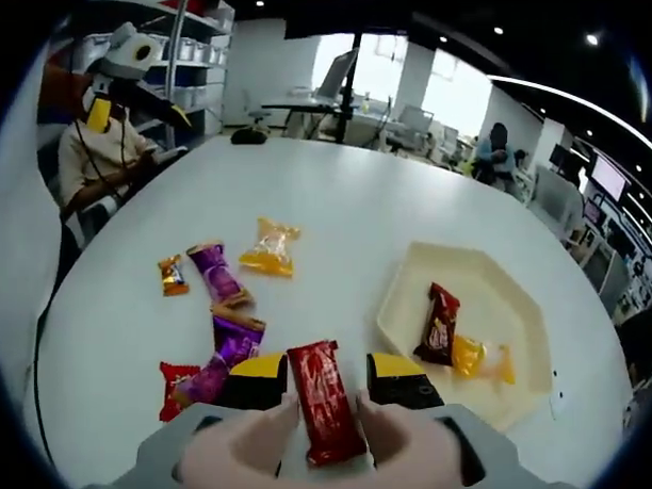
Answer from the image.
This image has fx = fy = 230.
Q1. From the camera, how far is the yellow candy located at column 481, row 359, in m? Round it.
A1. 0.13 meters.

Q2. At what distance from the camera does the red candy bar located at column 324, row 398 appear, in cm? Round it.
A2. 11 centimeters.

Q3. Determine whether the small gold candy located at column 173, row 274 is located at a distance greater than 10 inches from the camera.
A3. No.

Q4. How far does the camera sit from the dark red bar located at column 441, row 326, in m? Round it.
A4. 0.16 meters.

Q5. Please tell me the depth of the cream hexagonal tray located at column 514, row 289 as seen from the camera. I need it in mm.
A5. 198 millimeters.

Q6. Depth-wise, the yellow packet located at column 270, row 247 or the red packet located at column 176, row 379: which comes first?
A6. The red packet.

